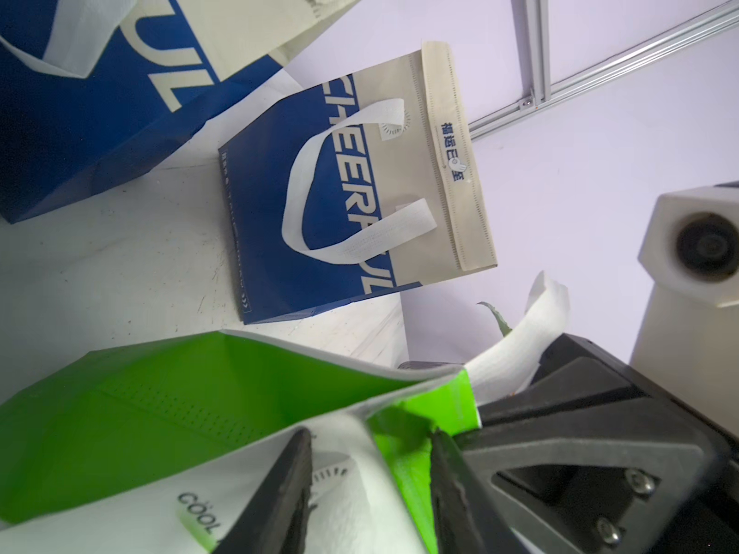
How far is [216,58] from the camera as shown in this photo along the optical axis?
0.146 metres

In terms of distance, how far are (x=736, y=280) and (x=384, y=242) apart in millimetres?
198

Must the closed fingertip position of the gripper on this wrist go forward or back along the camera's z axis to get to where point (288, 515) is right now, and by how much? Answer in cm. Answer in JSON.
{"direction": "back", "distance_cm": 2.5}

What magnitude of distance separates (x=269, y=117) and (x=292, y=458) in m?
0.311

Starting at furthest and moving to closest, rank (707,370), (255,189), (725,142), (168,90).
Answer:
(725,142)
(255,189)
(168,90)
(707,370)

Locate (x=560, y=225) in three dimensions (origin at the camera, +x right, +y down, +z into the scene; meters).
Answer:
(0.404, -0.103, 0.650)

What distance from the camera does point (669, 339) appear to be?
0.123 meters

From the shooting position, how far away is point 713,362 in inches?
4.32

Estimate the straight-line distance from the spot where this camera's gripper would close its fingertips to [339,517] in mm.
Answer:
20

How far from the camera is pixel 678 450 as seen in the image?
0.094 metres

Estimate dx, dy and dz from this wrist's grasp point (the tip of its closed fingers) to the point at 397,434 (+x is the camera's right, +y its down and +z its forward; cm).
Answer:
(0.7, -0.4, 0.1)

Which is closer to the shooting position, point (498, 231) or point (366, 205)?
point (366, 205)

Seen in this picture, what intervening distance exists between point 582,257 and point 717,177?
0.236 m

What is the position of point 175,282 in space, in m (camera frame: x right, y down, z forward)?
(-0.184, 0.005, 0.300)

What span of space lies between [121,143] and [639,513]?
0.268 meters

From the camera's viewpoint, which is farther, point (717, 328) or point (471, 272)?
point (471, 272)

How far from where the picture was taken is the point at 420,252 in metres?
0.267

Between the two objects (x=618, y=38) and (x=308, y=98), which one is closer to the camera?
(x=308, y=98)

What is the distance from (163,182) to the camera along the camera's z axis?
309 millimetres

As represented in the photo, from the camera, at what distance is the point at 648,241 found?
0.115m

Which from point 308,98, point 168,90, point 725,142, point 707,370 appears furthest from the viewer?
point 725,142

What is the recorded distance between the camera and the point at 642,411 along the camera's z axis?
0.346 feet

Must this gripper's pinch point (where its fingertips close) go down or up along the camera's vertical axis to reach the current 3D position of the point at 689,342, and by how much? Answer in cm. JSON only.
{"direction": "up", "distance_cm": 2.6}

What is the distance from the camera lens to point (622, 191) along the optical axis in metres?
0.601

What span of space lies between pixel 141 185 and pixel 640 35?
33.34 inches

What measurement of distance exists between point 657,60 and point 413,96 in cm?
65.8

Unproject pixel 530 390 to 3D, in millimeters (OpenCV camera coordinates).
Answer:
(62, 41, 119)
